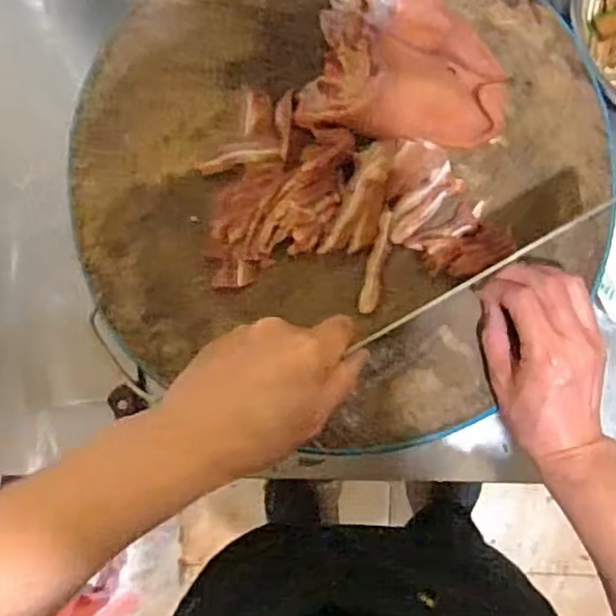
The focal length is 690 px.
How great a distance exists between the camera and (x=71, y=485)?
1.128 ft

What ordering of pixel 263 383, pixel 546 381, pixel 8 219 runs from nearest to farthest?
pixel 263 383
pixel 546 381
pixel 8 219

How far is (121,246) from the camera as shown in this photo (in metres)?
0.544

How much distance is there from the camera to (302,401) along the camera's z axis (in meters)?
0.392

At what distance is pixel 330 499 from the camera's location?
4.566ft

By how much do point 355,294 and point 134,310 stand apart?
0.533ft

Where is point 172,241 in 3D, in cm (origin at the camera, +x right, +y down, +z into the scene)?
(-9.5, -4.8, 54.6)

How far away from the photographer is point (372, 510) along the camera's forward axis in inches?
54.66

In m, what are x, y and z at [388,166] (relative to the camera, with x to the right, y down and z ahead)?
(0.063, -0.104, 0.512)

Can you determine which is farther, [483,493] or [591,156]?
[483,493]

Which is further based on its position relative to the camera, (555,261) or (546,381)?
(555,261)

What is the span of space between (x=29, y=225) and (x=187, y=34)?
0.890 ft

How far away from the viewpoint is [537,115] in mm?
524

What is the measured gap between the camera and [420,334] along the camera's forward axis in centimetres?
51.6

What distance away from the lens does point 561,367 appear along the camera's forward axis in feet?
1.420

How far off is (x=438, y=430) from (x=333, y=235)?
16.4 cm

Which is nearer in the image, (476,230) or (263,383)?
(263,383)

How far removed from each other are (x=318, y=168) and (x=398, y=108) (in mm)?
74

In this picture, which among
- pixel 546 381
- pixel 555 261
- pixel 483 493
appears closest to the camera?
pixel 546 381

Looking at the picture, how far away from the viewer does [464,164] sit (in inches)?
20.72

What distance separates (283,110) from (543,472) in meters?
0.325

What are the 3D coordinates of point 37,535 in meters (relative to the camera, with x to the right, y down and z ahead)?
(-0.117, 0.104, 0.335)

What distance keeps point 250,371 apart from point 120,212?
21.5 centimetres
